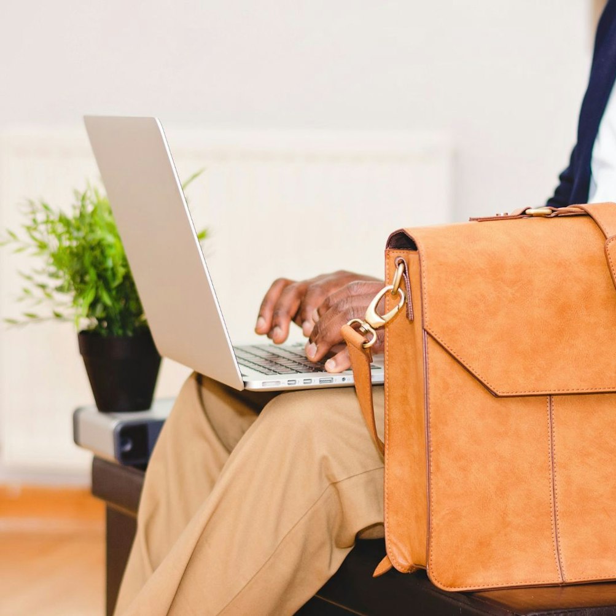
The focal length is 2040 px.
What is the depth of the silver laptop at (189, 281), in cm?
195.7
